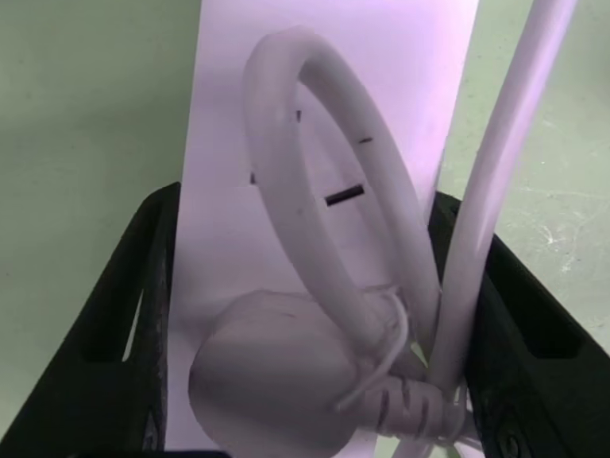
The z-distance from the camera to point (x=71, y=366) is 0.08 m.
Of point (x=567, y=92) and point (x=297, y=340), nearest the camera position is point (x=297, y=340).
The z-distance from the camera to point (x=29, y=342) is 0.14 m.
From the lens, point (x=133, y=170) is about 0.12 m away.
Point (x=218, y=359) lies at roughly 0.09 m from the camera.
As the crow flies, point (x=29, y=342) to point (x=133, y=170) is 0.06 m.
